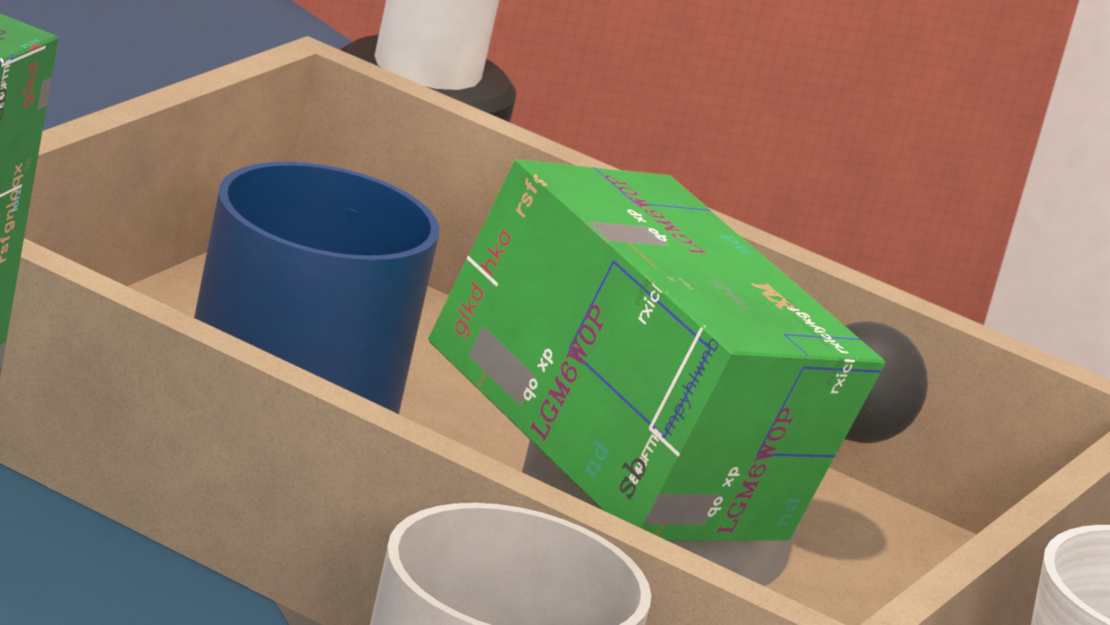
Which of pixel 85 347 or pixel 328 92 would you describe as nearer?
pixel 85 347

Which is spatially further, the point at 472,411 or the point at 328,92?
the point at 328,92

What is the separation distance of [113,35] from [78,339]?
42.7cm

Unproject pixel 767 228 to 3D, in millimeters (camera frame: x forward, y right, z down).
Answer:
(3695, 214, -84)

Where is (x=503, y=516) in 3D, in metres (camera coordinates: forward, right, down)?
(1.101, -0.016, 0.061)

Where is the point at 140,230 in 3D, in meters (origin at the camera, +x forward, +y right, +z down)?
(1.365, -0.154, -0.031)

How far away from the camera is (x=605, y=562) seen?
1094 mm

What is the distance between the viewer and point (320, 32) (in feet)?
5.47

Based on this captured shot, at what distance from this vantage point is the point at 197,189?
1390mm

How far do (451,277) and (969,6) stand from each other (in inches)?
88.91

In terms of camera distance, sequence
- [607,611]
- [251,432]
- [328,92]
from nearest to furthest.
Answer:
[607,611] < [251,432] < [328,92]

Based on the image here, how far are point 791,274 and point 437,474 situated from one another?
248 mm

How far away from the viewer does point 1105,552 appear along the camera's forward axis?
44.03 inches

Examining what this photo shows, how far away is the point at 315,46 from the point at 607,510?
341mm

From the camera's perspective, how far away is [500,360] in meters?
1.20

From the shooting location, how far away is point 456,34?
1528 millimetres

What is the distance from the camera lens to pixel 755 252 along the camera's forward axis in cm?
121.8

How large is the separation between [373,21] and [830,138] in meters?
0.48

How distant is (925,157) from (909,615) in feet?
8.52

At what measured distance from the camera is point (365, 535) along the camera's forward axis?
1.17 m

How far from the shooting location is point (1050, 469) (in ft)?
4.32

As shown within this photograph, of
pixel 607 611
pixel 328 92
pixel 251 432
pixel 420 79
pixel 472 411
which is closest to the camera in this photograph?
pixel 607 611

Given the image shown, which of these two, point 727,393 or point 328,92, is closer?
point 727,393
